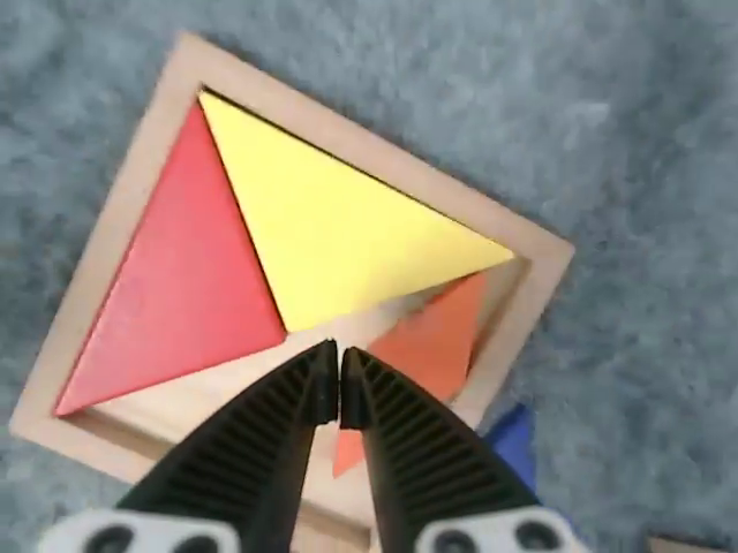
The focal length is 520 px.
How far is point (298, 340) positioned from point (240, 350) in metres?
0.02

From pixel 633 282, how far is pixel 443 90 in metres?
0.08

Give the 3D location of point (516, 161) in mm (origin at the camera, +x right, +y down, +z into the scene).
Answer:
(45, -32, 156)

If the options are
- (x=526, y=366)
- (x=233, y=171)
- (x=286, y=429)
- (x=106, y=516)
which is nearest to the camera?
(x=106, y=516)

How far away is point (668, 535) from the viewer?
0.18 metres

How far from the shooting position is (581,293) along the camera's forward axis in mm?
163

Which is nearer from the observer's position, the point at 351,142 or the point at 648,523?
the point at 351,142

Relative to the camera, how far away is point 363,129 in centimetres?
14.3

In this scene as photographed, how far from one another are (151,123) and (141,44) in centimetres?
2.5

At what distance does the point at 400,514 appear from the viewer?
0.08 m

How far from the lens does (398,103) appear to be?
0.498 feet

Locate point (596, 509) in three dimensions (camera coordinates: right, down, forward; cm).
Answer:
(7.8, 8.0, 17.5)

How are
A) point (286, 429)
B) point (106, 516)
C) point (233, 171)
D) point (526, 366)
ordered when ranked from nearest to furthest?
point (106, 516) → point (286, 429) → point (233, 171) → point (526, 366)

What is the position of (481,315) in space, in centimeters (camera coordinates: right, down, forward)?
(3.6, 1.4, 15.7)

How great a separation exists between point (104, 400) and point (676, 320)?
0.17 meters

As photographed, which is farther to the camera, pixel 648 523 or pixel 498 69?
pixel 648 523

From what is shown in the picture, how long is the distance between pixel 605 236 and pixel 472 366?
0.188 feet

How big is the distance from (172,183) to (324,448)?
91mm

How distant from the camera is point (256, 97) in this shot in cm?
14.0

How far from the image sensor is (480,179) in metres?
0.16

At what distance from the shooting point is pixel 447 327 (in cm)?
15.2

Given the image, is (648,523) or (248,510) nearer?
(248,510)

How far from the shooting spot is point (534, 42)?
151 mm
